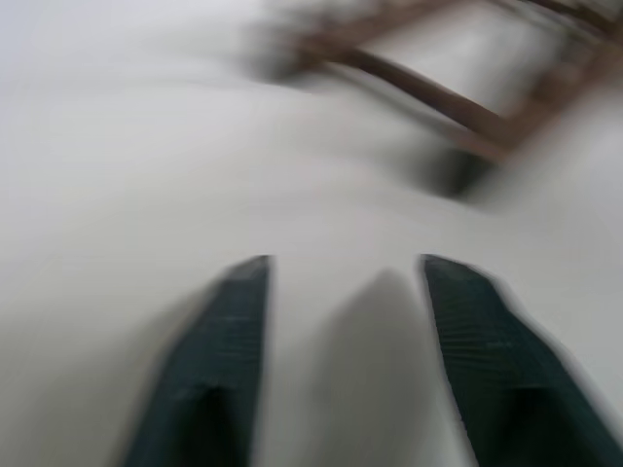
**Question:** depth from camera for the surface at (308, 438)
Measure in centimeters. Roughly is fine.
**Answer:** The distance from the camera to the surface at (308, 438) is 8 centimetres.

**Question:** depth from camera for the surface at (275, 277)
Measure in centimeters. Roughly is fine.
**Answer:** The distance from the camera to the surface at (275, 277) is 11 centimetres.

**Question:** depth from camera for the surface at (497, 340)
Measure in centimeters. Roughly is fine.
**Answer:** The distance from the camera to the surface at (497, 340) is 7 centimetres.

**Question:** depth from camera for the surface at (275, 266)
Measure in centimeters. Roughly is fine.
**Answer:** The distance from the camera to the surface at (275, 266) is 11 centimetres.

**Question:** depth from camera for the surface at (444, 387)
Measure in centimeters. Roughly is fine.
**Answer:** The distance from the camera to the surface at (444, 387) is 8 centimetres.

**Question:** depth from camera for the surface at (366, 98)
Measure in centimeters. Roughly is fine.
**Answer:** The distance from the camera to the surface at (366, 98) is 18 centimetres.

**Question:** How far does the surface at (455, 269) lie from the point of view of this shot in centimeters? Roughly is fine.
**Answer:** The surface at (455, 269) is at a depth of 9 centimetres.

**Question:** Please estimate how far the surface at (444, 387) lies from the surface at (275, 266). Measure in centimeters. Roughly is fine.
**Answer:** The surface at (444, 387) and the surface at (275, 266) sit about 5 centimetres from each other.

